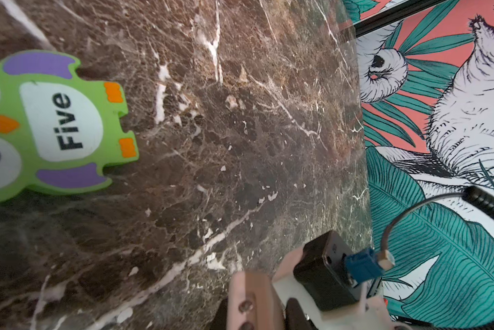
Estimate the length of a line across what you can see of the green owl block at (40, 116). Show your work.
Actual size ≈ 5.1 cm
Opposite edges: (40, 50), (40, 191)
Apparent size = 191 - 50 = 141 px
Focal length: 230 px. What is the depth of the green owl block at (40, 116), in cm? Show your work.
Distance = focal length × actual size / apparent size = 230 × 5.1 / 141 = 8.3 cm
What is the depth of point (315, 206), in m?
0.351
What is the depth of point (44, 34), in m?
0.105
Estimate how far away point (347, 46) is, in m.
0.619
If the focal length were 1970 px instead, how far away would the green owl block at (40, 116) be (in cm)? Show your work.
Distance = focal length × actual size / apparent size = 1970 × 5.1 / 141 = 71.3 cm
